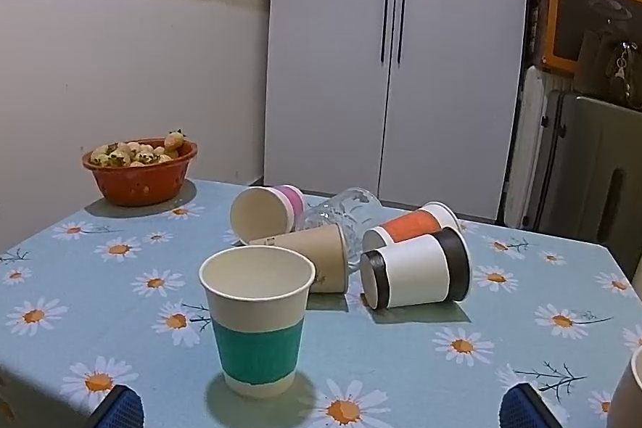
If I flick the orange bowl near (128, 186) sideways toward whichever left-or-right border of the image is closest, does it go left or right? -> Left
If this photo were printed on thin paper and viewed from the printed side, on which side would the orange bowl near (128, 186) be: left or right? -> Left
